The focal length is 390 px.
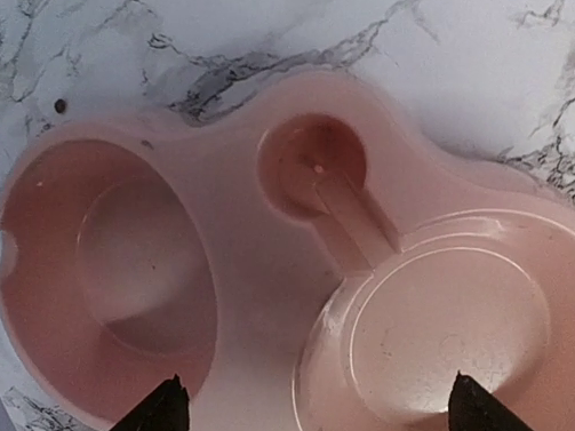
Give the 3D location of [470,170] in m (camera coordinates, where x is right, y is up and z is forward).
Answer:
(0.079, 0.019, 0.153)

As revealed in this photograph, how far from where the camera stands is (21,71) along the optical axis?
0.206 meters

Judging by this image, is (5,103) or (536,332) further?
(5,103)

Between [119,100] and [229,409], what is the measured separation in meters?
0.160

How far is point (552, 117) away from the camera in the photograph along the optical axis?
0.467ft

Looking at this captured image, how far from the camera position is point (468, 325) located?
0.485 feet

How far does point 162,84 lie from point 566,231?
188 mm

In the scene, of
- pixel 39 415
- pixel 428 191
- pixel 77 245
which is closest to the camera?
pixel 428 191

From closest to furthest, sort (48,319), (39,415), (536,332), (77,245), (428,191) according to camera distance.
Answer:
(428,191), (536,332), (48,319), (77,245), (39,415)

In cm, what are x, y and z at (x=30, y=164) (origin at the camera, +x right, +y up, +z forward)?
(-11.5, 2.2, 14.5)

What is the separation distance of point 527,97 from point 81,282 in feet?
0.810

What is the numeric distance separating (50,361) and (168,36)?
177 mm

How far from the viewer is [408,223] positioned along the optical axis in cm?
11.2

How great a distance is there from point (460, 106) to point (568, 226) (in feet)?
0.243

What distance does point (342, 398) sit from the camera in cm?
15.1

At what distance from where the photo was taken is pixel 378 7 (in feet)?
0.514

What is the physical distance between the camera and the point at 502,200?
0.346ft

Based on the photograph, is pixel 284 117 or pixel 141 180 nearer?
pixel 284 117

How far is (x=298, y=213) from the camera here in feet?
0.404

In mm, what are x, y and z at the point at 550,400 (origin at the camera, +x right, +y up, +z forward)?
(113, -83, 128)

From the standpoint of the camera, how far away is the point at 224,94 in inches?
6.88

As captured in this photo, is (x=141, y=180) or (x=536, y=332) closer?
(x=536, y=332)

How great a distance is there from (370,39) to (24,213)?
18.5 cm
